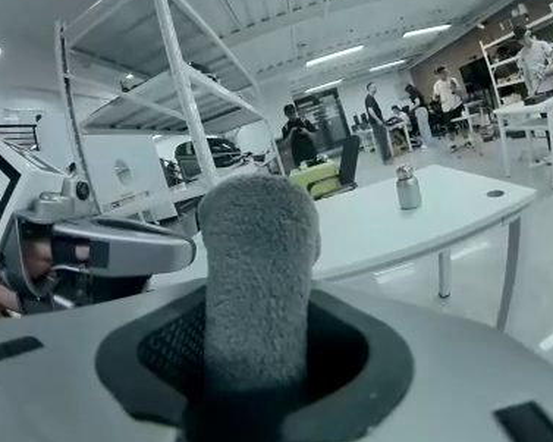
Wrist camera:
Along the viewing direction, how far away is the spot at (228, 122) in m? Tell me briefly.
Around 1.82 m.
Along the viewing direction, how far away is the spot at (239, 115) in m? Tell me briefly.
Around 1.65 m.
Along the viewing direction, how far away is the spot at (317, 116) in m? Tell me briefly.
Around 5.10 m.
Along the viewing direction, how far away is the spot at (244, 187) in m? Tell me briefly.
Around 0.08 m.
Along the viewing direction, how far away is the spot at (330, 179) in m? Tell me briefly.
Around 2.17 m.
